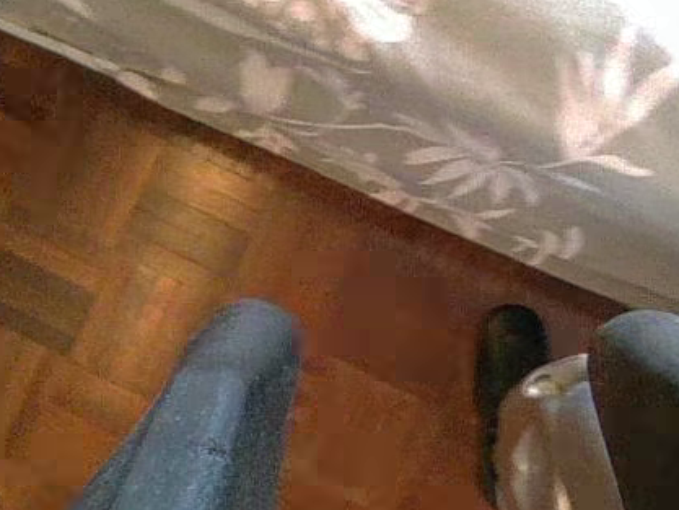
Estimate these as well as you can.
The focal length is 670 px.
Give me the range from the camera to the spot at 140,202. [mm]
About 729 mm
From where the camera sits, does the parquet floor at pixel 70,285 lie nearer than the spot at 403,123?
No
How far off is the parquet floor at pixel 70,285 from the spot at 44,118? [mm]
About 186 mm
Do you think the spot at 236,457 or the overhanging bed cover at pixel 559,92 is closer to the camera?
The spot at 236,457
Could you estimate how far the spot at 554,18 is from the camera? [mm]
About 242 mm
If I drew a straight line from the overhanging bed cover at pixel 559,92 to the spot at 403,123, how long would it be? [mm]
About 88 mm
